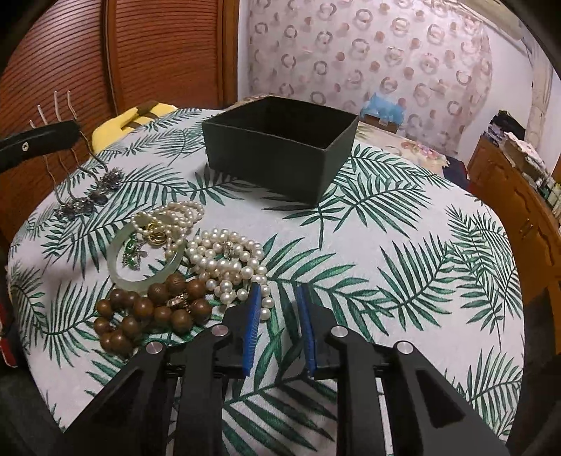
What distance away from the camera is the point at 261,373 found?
10.3 cm

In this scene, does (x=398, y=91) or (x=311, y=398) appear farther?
(x=398, y=91)

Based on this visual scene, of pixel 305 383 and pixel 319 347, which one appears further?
pixel 305 383

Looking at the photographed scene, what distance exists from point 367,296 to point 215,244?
113 mm

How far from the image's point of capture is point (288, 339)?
0.118 meters

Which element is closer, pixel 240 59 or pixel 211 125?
pixel 211 125

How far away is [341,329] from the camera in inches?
3.10

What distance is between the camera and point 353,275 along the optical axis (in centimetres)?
14.7

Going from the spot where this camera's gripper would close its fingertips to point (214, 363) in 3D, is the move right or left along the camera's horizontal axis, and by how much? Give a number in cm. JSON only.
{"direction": "left", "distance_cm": 2.3}

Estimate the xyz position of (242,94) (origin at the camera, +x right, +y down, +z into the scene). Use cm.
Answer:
(-41.3, -155.8, 197.6)

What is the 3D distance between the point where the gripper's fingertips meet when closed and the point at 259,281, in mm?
17

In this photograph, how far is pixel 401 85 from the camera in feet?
4.306

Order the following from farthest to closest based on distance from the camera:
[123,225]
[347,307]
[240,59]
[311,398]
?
[240,59], [123,225], [347,307], [311,398]

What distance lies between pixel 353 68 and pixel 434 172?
128.2cm

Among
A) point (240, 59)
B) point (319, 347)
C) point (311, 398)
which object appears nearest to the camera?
point (319, 347)

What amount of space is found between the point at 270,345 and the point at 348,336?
0.057 m

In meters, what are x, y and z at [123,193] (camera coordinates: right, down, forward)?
(-0.182, -0.050, 0.199)

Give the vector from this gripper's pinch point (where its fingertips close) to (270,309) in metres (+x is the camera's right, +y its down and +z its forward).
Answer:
(-0.007, 0.009, 0.000)

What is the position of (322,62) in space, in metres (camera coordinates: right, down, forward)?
(0.388, -1.588, 1.460)

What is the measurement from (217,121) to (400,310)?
0.787 feet

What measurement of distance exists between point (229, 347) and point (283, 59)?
2.295 m

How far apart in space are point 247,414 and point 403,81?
217.1 cm

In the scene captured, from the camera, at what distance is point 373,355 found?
6.4 cm

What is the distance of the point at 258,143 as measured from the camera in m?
0.169

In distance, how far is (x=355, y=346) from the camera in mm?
68

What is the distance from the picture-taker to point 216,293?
129 millimetres

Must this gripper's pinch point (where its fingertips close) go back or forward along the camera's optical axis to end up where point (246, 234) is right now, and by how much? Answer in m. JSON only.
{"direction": "forward", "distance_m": 0.038}
